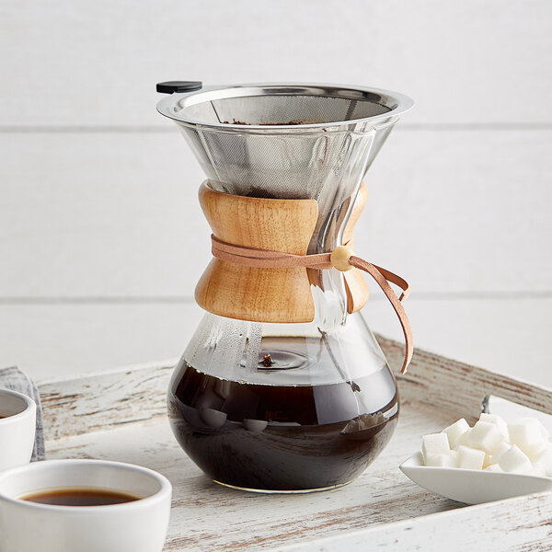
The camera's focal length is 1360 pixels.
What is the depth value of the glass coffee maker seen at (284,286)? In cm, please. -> 69.4 centimetres
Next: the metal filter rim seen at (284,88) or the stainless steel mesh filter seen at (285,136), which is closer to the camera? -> the stainless steel mesh filter
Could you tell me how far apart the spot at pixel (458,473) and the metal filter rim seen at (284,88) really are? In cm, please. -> 23.5 centimetres
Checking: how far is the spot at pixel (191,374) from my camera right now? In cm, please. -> 71.5 centimetres
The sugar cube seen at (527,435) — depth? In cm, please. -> 70.6 centimetres
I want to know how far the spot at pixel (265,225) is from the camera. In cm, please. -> 68.7 centimetres
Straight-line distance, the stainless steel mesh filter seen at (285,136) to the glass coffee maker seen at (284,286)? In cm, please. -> 8.1 centimetres
